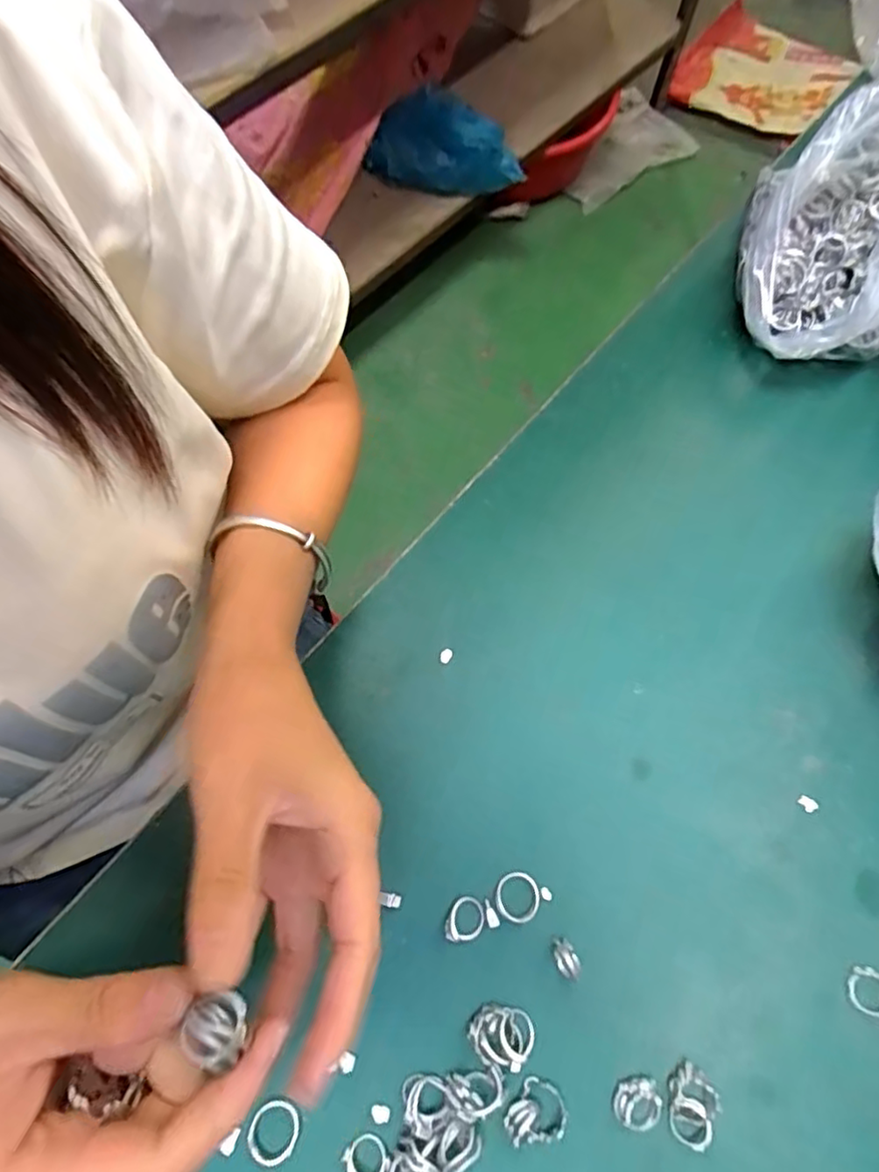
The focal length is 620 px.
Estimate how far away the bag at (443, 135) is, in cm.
108.7
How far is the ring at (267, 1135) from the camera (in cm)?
27.4
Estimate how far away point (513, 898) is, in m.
0.309
